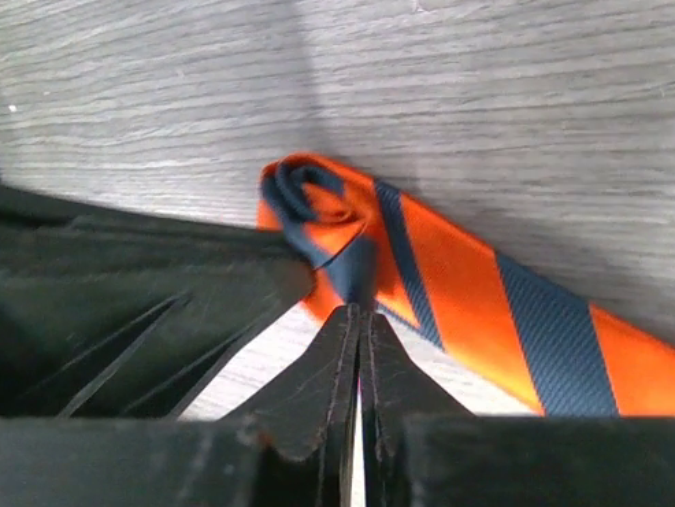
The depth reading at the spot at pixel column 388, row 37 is 149 mm.
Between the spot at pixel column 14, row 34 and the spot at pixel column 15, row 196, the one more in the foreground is the spot at pixel column 15, row 196.
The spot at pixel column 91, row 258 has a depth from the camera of 124 mm.
